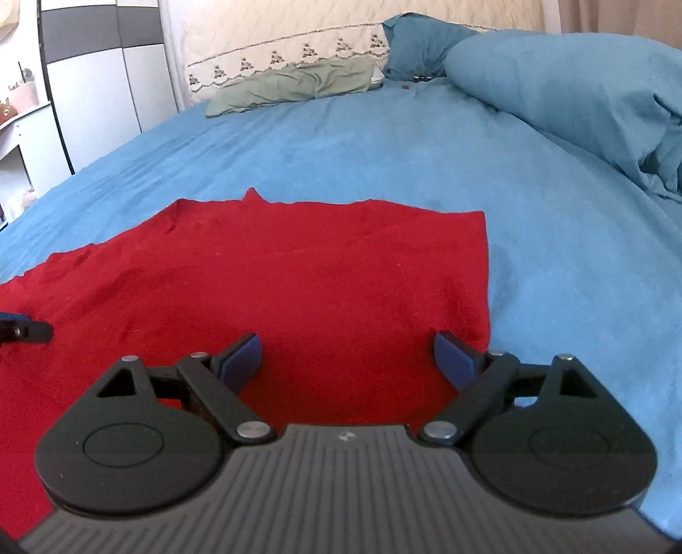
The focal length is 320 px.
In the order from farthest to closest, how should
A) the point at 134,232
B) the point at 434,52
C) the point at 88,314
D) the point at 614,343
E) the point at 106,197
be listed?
the point at 434,52, the point at 106,197, the point at 134,232, the point at 88,314, the point at 614,343

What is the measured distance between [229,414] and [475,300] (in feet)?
0.380

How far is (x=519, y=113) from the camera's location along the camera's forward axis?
415 mm

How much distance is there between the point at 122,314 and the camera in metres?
0.171

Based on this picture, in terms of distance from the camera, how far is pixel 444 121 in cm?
44.1

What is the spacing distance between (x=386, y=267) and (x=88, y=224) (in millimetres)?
452

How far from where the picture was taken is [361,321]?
142mm

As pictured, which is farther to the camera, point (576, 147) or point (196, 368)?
point (576, 147)

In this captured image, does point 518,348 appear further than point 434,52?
No

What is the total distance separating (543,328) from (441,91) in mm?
802

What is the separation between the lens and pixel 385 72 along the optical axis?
1.134 metres

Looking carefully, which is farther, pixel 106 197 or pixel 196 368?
pixel 106 197

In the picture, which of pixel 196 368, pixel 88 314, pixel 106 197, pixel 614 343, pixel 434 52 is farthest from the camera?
pixel 434 52

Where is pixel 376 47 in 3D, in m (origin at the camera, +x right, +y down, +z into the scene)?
(0.129, -0.979, 1.152)

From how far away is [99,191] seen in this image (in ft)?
1.579

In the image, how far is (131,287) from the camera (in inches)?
7.69

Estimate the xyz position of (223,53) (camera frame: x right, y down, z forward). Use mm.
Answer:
(-612, -1065, 1216)

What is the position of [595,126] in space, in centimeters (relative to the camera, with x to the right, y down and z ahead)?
(27.3, -15.6, 24.1)

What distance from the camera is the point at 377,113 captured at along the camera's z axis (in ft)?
1.869

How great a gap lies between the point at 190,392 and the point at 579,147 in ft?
1.406

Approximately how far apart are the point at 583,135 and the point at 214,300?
1.339 ft

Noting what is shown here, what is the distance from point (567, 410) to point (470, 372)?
3.9 cm

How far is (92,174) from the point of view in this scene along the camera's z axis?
2.058ft
